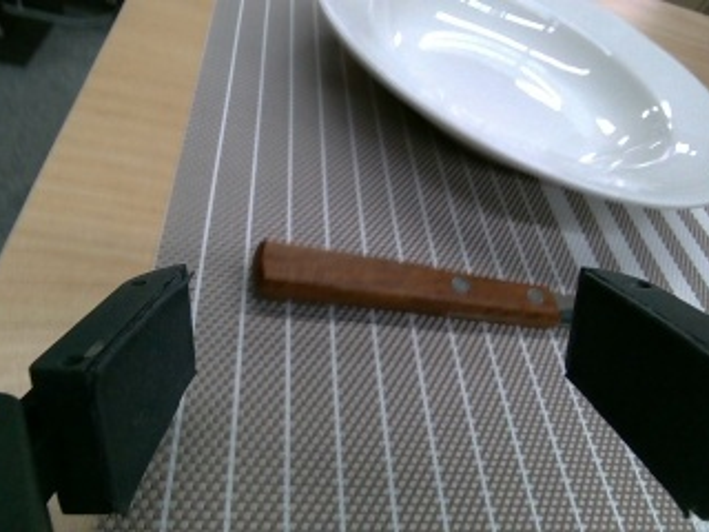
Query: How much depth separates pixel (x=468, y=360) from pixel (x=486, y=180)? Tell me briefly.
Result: Pixel (x=486, y=180) is farther by 6.2 centimeters.
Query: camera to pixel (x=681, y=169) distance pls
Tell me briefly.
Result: The camera is 21.0 centimeters from pixel (x=681, y=169).
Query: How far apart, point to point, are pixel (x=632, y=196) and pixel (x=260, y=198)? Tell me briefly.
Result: About 12.9 centimeters, straight-line.
